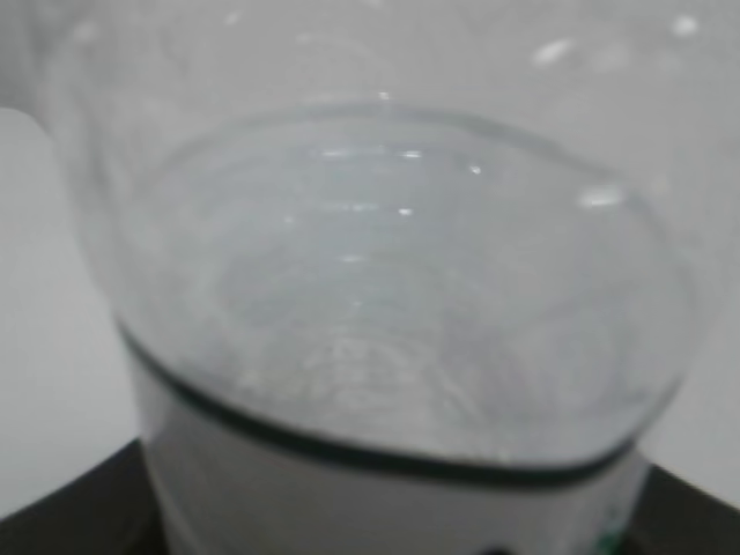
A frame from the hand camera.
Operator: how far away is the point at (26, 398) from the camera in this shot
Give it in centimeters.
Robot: 43.1cm
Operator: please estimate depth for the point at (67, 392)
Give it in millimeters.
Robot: 449mm
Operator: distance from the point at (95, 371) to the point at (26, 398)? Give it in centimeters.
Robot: 5.6cm
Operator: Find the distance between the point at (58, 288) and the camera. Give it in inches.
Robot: 21.5in
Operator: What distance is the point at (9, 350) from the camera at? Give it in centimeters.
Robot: 46.3cm
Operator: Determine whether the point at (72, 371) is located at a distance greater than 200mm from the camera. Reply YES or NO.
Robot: YES
